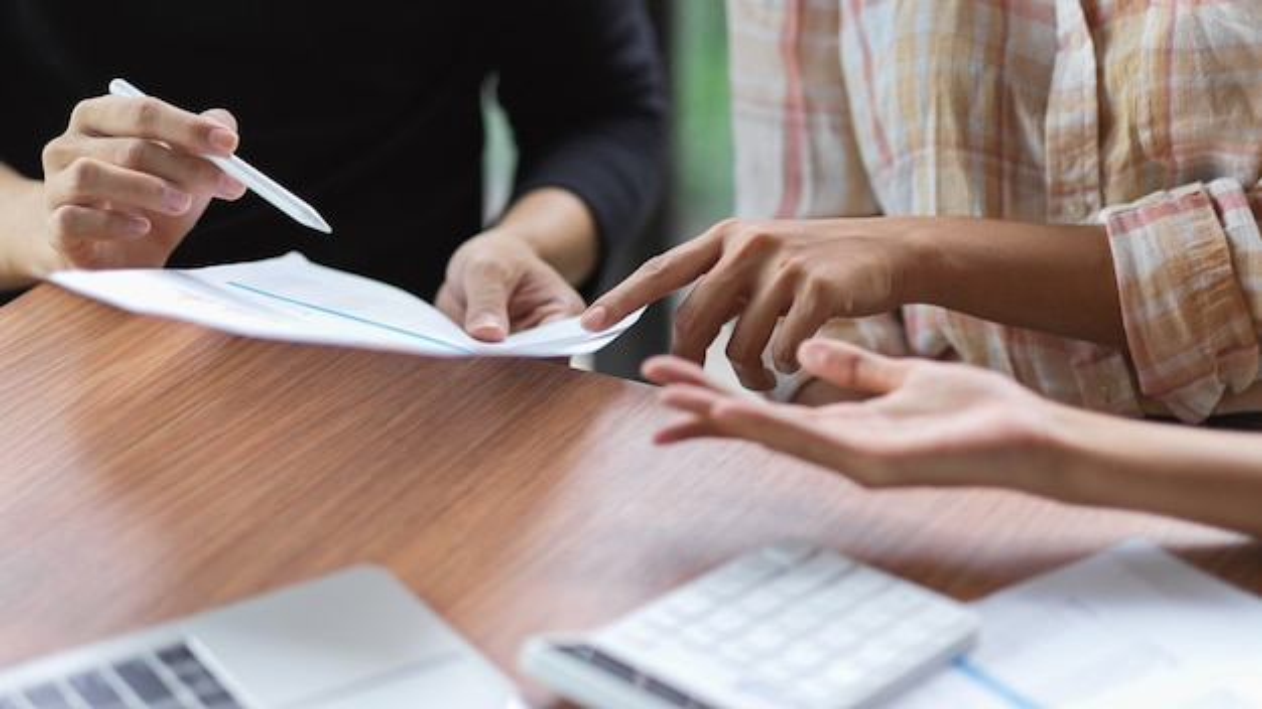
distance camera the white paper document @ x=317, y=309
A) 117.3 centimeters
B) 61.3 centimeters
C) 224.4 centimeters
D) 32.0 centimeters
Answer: A
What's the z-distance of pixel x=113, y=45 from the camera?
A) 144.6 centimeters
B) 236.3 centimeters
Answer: A
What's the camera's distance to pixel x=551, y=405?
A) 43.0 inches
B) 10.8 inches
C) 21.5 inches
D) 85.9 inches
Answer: A
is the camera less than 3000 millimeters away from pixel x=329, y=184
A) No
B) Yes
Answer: B
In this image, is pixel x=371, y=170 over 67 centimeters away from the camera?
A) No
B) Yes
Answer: B
